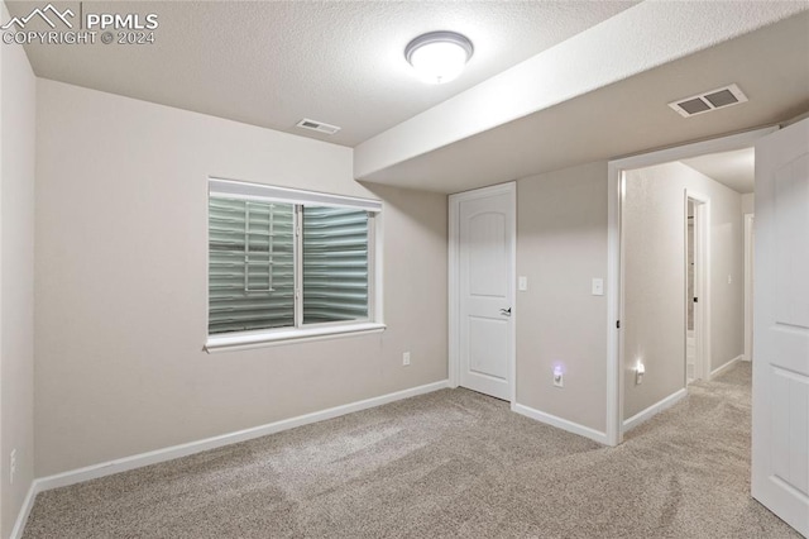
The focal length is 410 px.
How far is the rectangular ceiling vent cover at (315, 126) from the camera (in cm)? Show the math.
Opposite edges: (298, 121), (338, 131)
Physical size ≈ 30.3 cm
Apparent size = √((338 - 298)² + (131 - 121)²) = 41 px
Distance from the camera = focal length · physical size / apparent size = 410 · 30.3 / 41 = 303.0 cm
